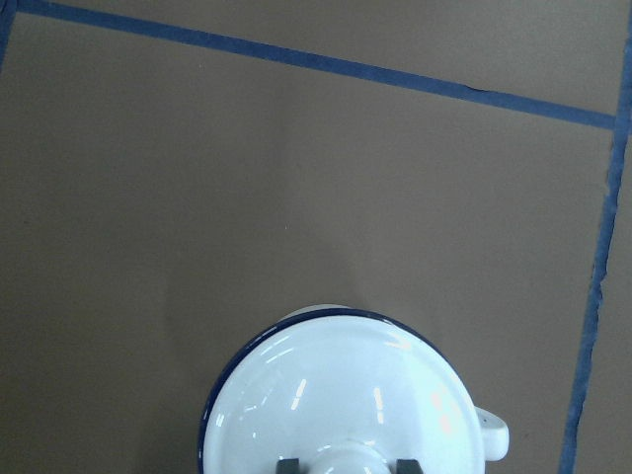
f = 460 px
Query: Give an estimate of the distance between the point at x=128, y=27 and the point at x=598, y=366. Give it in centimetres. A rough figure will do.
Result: Approximately 36 cm.
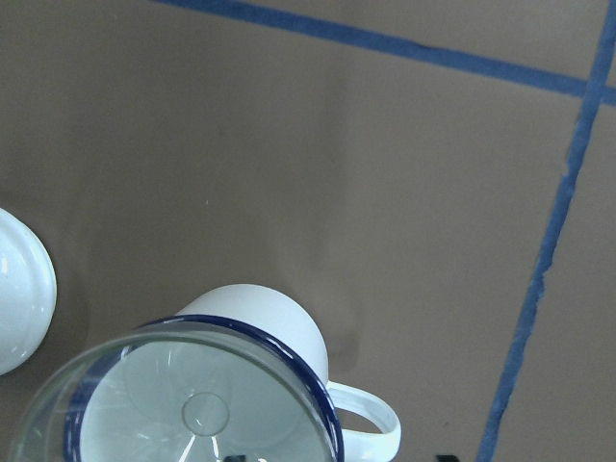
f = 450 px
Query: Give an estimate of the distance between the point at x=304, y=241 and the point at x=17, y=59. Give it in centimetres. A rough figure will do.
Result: Approximately 20 cm.
